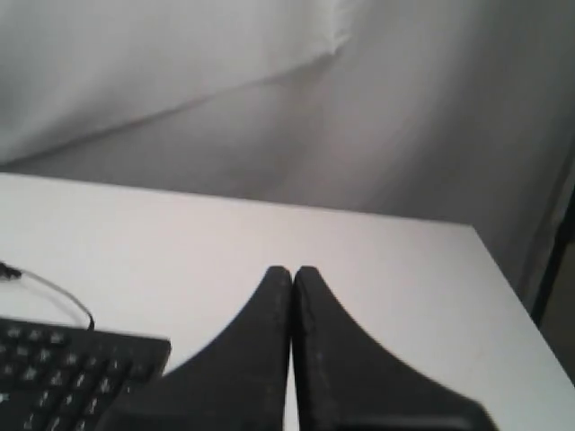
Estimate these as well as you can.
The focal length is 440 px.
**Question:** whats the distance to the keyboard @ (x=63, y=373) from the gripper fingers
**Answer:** 32.2 centimeters

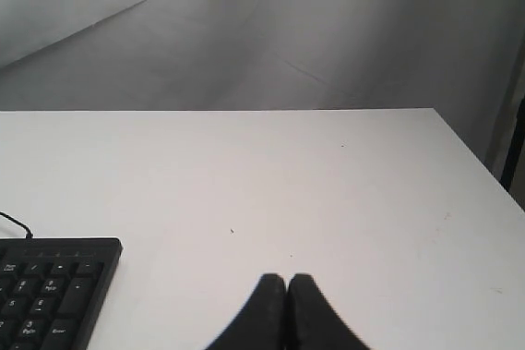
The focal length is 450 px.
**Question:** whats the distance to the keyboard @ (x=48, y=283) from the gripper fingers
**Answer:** 27.9 centimeters

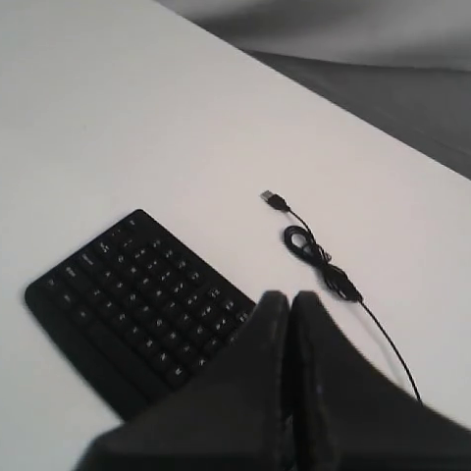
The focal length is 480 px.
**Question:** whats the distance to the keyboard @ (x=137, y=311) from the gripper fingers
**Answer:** 36.6 centimeters

